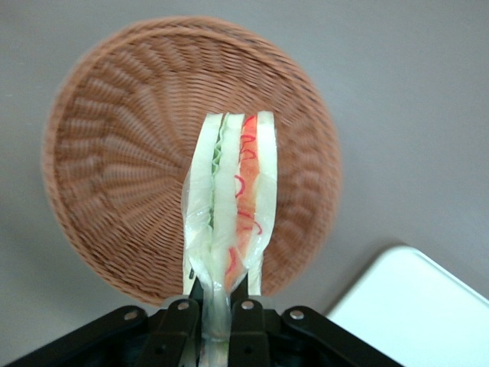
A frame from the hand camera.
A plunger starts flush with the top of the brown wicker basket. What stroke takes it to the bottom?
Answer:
4.8 cm
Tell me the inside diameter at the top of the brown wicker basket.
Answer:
26.7 cm
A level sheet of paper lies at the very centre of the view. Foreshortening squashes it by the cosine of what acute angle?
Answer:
11 degrees
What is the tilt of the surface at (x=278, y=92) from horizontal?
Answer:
64 degrees
